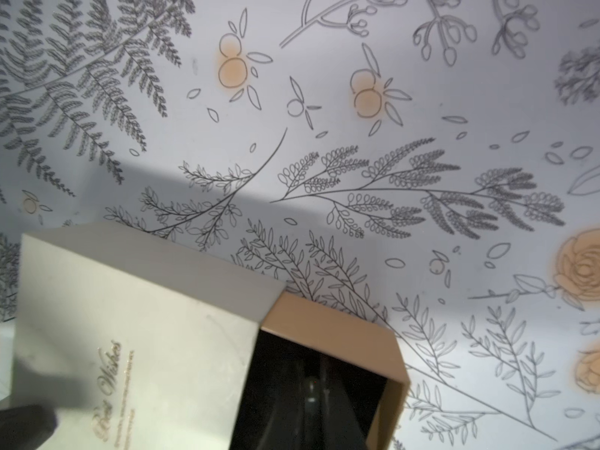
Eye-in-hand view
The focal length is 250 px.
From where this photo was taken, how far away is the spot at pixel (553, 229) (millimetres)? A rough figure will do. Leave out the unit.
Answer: 91
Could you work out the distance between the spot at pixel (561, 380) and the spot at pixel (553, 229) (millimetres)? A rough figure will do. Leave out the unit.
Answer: 58
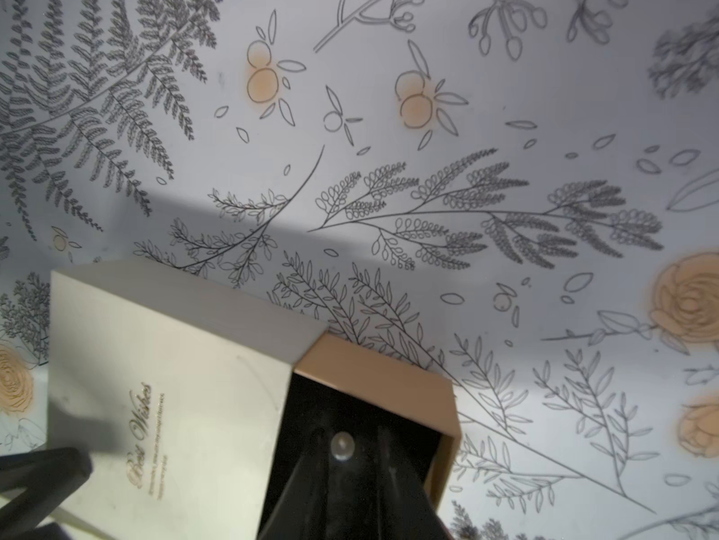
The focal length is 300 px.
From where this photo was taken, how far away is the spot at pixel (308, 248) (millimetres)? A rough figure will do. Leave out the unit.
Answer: 118
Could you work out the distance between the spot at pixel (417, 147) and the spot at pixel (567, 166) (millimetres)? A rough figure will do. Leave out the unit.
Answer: 47
